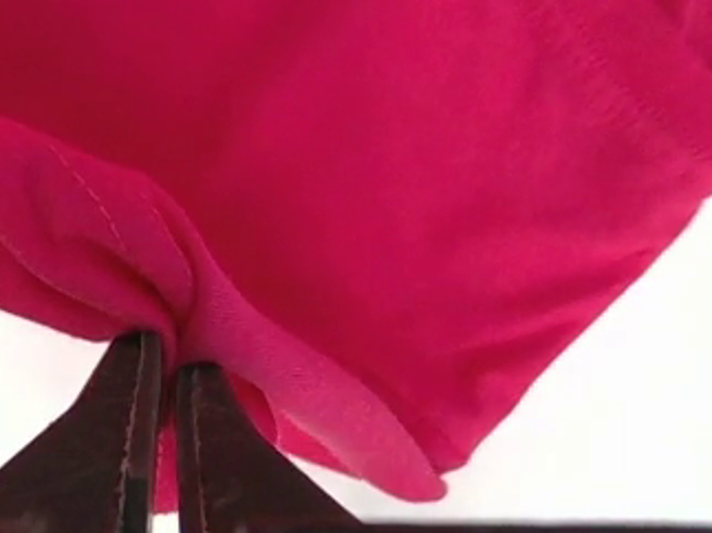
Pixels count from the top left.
<question>The spot at pixel (250, 42) is how far from the camera? Answer in millimeters. Leave out the unit.</question>
<answer>222</answer>
<question>Order the spot at pixel (128, 269) and the spot at pixel (596, 53) by distance to the camera: which is closest?</question>
<answer>spot at pixel (128, 269)</answer>
<question>Can you tell if the spot at pixel (18, 67) is closer to the camera than the spot at pixel (5, 190)? Yes or no?</question>
<answer>no</answer>
<question>Is the distance from the camera to the spot at pixel (439, 408) smaller than the distance from the camera to the spot at pixel (109, 157)? Yes or no?</question>
<answer>no</answer>
<question>How far would I have to move to get from the spot at pixel (128, 269) to the spot at pixel (18, 67) in a straight line? Answer in millimeters. Leave out the unit.</question>
<answer>98</answer>
